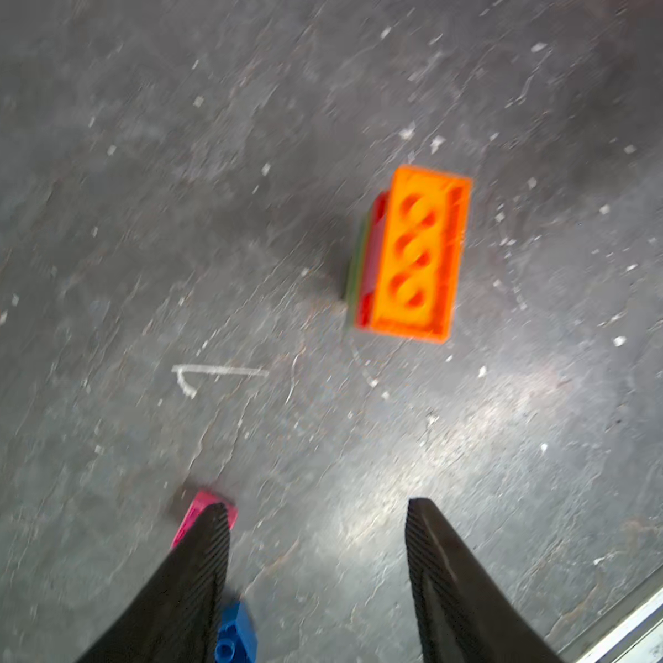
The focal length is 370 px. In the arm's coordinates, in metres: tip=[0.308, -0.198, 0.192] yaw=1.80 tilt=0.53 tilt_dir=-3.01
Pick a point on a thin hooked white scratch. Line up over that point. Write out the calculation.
Thin hooked white scratch: pixel (180, 369)
Where the gripper would land: (304, 407)
Gap right in the image ≈ -0.090 m
Gap up in the image ≈ 0.026 m
Image right, in the arm's axes = (cos(yaw), sin(yaw)) = (cos(1.80), sin(1.80)) = (-0.227, 0.974)
Image up, in the arm's axes = (-sin(yaw), cos(yaw)) = (-0.974, -0.227)
Move = gap right × image right + gap up × image up = -0.090 × (-0.227, 0.974) + 0.026 × (-0.974, -0.227) = (-0.005, -0.094) m
New position = tip + move = (0.308, -0.198) + (-0.005, -0.094) = (0.303, -0.292) m
Length of the move = √((-0.005)² + (-0.094)²) = 0.094 m
Lined up to begin with (within 0.02 m)? 0.094 ≥ 0.02, so no
